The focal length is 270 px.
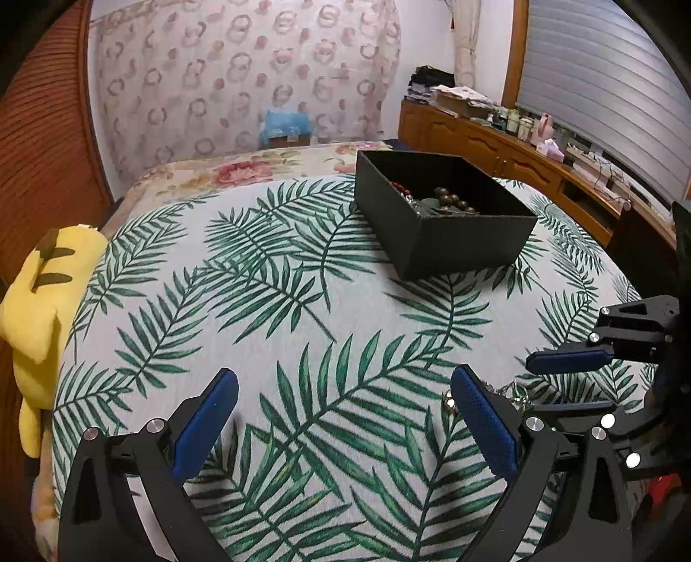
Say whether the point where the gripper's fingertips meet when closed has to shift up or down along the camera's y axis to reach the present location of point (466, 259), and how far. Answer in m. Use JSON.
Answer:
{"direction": "up", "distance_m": 0.062}

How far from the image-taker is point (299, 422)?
122 millimetres

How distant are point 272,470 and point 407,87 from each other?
251.2 centimetres

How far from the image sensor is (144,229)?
0.228m

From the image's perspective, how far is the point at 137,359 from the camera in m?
0.133

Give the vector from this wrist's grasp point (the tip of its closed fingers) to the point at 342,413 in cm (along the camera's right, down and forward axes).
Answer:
(-0.1, 2.6, -0.3)

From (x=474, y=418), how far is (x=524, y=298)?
0.153 m

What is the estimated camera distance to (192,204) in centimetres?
25.5

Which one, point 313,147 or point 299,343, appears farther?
point 313,147

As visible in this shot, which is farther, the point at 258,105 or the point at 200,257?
the point at 258,105

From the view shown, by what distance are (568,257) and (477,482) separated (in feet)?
0.969

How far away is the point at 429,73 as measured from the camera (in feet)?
4.799

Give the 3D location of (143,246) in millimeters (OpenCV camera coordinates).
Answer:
(-205, -49, 210)

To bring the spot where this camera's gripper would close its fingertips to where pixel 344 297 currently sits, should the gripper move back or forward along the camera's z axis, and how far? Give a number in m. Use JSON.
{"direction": "forward", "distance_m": 0.050}

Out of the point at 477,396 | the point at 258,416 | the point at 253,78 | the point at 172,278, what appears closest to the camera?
the point at 477,396

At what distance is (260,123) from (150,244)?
1.909 metres

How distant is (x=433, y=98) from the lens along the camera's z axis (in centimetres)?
150.8

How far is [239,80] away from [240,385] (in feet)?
6.768

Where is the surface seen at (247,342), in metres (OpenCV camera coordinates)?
(-0.059, 0.029, 0.151)

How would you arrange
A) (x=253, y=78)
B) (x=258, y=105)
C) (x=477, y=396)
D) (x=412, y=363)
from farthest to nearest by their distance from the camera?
(x=258, y=105) > (x=253, y=78) > (x=412, y=363) > (x=477, y=396)

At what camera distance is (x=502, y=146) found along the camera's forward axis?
1.144 meters

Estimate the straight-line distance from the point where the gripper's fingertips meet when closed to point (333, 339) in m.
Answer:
0.029

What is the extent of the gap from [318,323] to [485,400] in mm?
109

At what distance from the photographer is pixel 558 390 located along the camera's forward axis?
133mm

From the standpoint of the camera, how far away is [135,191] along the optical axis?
82.9cm

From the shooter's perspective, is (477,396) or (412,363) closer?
(477,396)

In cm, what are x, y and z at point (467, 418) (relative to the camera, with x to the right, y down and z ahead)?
(5.0, 5.1, 9.2)
